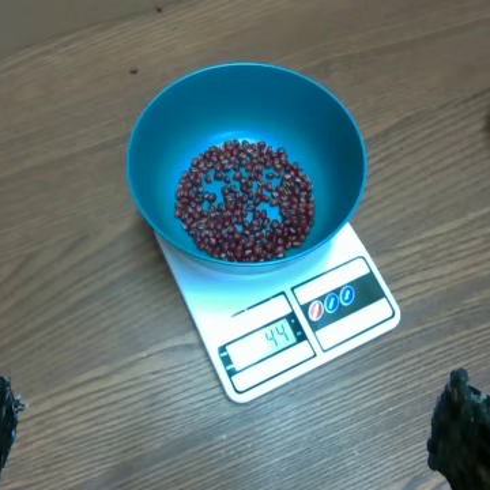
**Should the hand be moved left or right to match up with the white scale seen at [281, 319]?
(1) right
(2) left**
1

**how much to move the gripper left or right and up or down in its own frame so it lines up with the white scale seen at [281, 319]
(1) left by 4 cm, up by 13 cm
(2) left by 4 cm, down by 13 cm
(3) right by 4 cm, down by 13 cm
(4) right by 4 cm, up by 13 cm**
3

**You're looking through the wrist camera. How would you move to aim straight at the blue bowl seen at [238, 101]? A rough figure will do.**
Right by 1 cm, up by 2 cm.

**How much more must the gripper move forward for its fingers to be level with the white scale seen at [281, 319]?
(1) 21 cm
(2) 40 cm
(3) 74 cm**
1

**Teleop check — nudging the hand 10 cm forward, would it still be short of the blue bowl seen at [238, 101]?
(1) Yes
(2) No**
1

